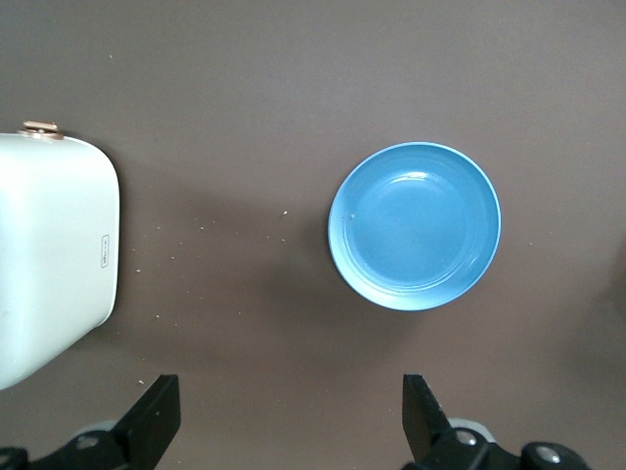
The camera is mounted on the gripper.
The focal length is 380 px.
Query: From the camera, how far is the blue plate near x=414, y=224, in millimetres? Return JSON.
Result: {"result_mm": 452}
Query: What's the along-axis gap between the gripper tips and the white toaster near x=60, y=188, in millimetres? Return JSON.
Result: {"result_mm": 183}
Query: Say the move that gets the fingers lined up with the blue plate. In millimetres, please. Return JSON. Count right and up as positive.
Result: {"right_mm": 127, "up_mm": 54}
